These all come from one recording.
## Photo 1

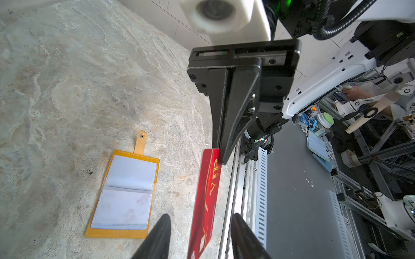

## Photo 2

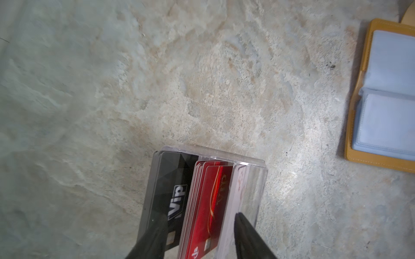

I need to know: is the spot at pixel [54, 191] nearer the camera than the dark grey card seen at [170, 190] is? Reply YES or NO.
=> NO.
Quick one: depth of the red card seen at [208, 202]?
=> 133mm.
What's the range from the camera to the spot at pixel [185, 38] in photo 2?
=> 185mm.
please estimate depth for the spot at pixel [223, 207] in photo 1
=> 389mm.
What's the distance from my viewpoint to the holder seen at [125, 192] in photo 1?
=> 300mm.
